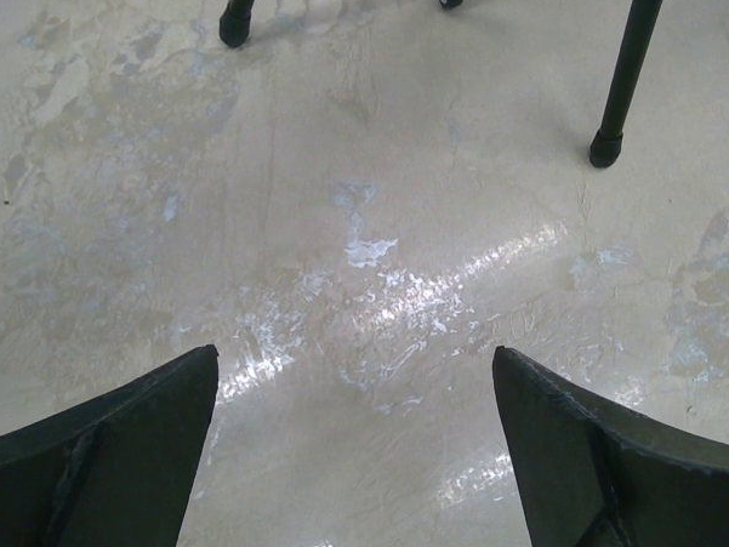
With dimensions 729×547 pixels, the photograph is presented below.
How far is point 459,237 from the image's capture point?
0.299 m

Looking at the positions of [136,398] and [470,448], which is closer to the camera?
[136,398]

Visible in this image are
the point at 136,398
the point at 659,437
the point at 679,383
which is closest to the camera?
the point at 659,437

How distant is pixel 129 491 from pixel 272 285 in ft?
0.648

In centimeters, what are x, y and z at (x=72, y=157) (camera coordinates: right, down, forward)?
(-18.3, -7.3, 30.0)

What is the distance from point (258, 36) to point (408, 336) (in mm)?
223

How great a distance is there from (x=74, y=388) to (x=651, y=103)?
41.4 centimetres

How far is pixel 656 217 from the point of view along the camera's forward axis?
306 mm

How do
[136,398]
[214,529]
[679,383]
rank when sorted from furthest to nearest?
1. [679,383]
2. [214,529]
3. [136,398]

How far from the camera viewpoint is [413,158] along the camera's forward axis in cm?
30.8

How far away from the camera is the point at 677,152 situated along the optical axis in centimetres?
31.5

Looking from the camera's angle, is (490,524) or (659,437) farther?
(490,524)

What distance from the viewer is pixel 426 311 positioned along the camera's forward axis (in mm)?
289

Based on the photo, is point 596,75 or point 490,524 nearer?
point 490,524

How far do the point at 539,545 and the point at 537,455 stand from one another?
2.1cm

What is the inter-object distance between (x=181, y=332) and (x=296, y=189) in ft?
0.365

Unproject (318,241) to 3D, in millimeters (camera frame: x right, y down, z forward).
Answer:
(-28, -19, 295)

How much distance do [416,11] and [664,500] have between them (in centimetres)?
34.2

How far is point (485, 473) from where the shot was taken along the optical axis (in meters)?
0.272

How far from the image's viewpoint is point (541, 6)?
1.093 ft

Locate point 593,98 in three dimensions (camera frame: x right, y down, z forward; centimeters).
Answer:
(15.9, -12.1, 32.1)

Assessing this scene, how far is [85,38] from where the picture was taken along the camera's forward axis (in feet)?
1.037

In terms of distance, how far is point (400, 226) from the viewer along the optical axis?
0.299 m
